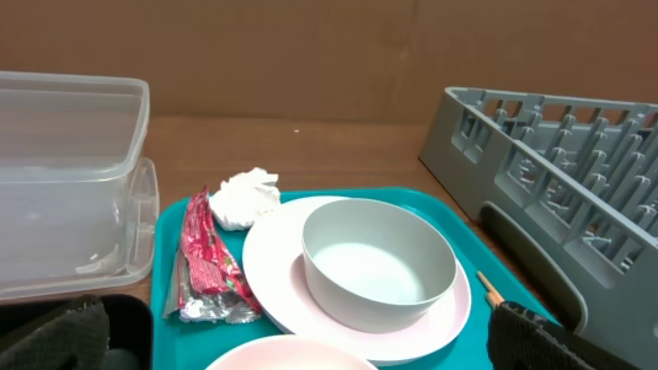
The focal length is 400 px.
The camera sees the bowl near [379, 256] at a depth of 361 mm.
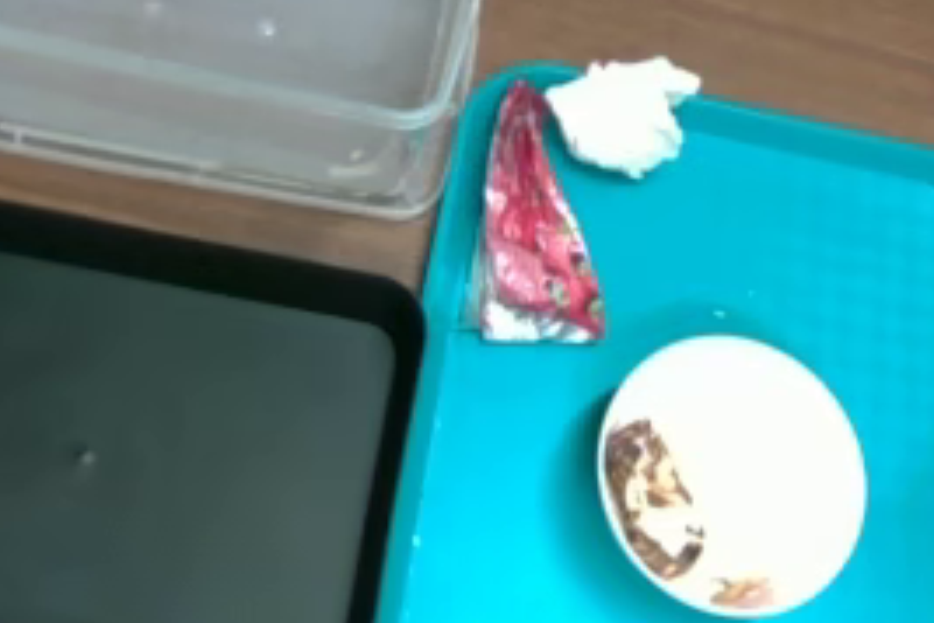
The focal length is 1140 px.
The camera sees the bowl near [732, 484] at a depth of 515 mm.
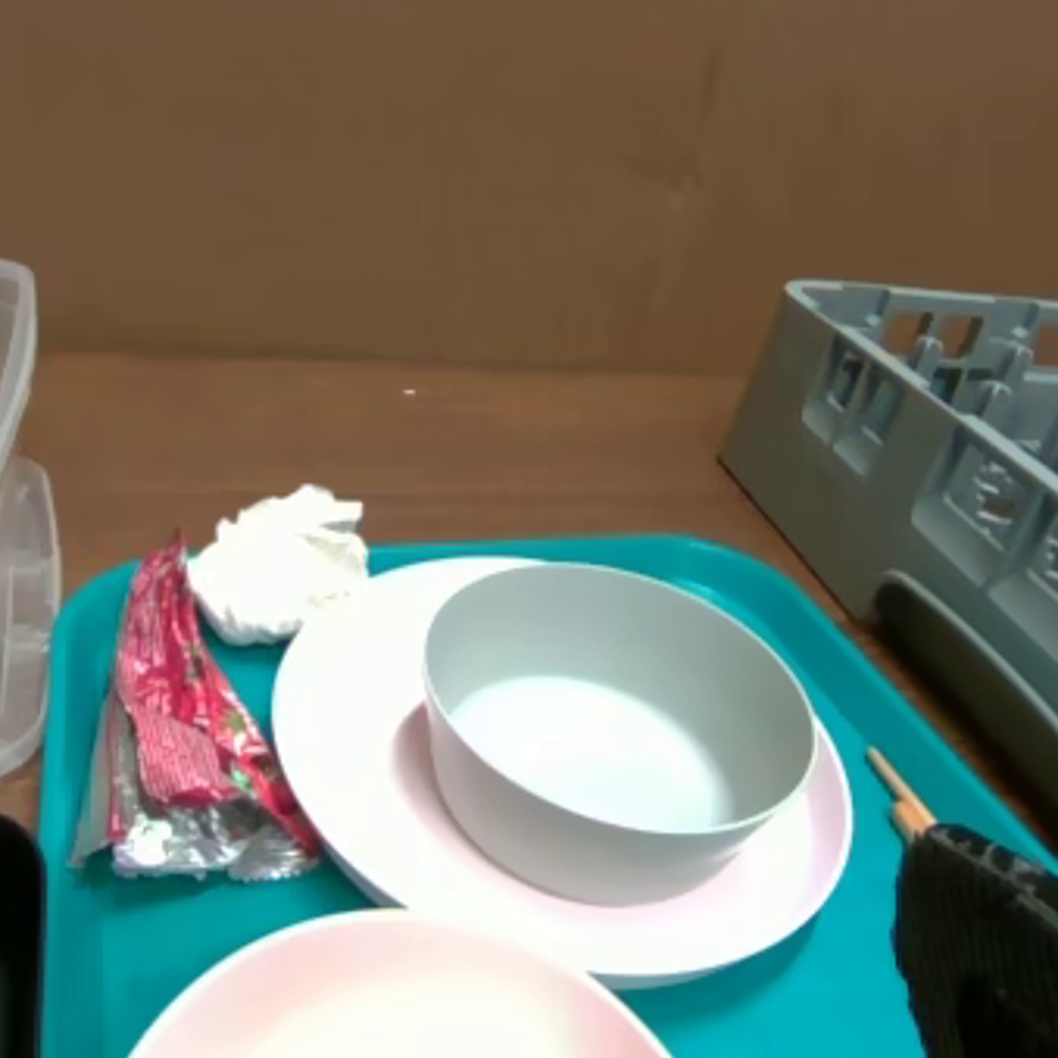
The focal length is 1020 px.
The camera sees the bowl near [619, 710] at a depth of 361 mm.
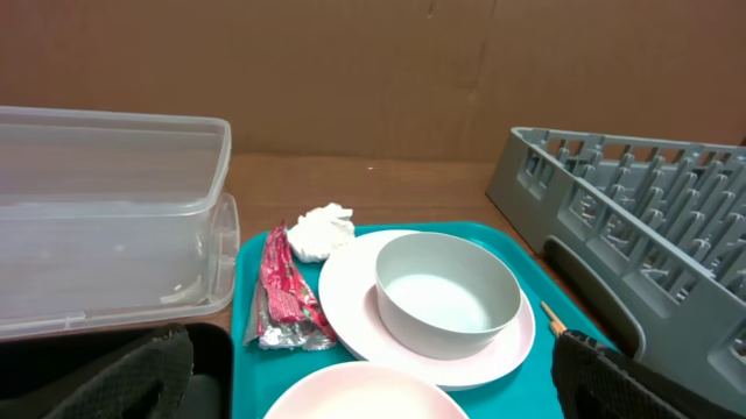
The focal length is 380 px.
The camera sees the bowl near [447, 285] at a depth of 363 mm.
